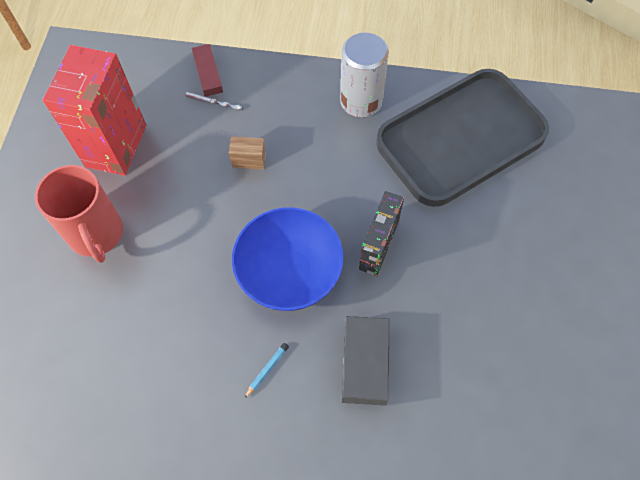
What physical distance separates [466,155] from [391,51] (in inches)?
47.65

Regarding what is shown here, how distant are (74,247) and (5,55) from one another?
1493 millimetres

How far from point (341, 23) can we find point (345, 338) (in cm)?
154.8

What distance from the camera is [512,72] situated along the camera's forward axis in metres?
2.088

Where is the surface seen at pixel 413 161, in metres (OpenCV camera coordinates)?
(0.139, -0.116, 1.005)

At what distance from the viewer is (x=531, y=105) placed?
102.5 centimetres

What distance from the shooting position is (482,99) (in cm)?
105.0

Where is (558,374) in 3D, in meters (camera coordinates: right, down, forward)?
(0.308, 0.174, 0.874)

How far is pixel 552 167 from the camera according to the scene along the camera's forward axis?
3.289 feet

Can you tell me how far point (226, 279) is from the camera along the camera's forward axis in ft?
3.061

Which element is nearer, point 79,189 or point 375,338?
point 375,338

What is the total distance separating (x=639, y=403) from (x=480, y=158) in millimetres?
397

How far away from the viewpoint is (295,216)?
0.934m

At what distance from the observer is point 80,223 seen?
86.1cm

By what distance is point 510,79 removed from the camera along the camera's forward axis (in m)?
1.069

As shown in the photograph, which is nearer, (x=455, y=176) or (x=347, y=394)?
(x=347, y=394)
